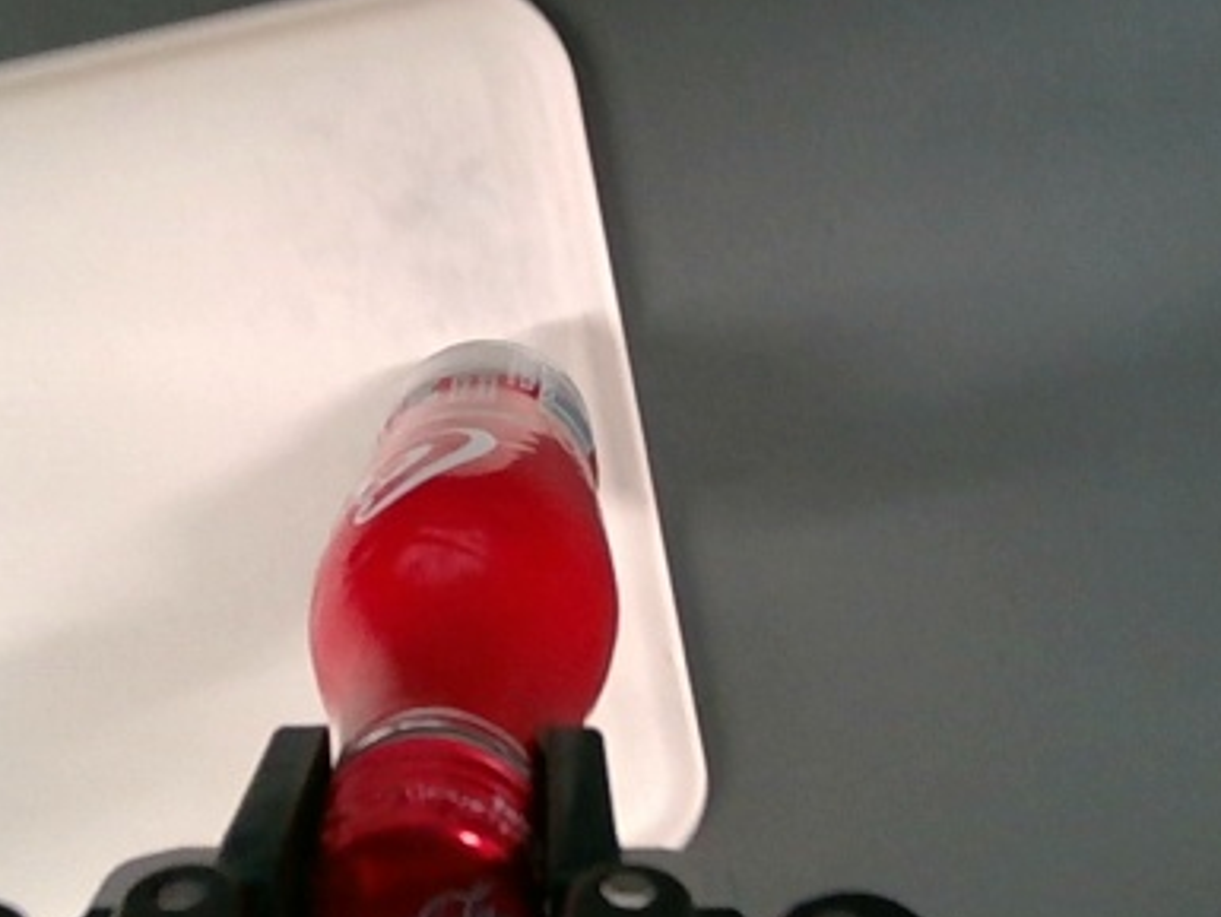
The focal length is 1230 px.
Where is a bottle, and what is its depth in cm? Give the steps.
Pixel: (464, 591)
Endpoints: (317, 680), (600, 683)
Size in pixels = sqrt((600 - 317)**2 + (683 - 680)**2) = 283 px
True size ~ 4.2 cm
Distance = focal length * true size / size in pixels = 1230 * 4.2 / 283 = 18.3 cm
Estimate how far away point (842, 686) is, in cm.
36.3
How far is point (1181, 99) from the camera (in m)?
0.327
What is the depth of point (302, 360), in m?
0.341
